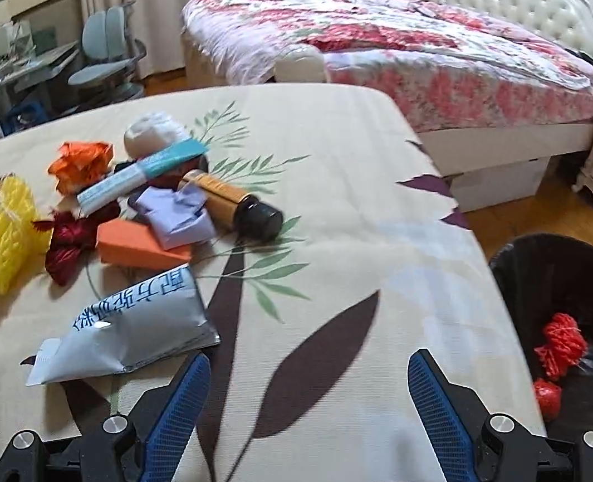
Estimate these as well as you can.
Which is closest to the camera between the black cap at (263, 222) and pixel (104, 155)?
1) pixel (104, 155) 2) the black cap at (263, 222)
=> 2)
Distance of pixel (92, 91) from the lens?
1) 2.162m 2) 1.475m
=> 1)
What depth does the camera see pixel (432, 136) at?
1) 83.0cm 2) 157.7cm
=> 1)
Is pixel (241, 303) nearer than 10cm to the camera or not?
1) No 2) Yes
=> 1)
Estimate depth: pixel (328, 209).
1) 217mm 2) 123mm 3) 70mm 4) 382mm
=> 1)
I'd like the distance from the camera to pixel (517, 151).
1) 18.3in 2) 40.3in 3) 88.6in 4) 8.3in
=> 2)
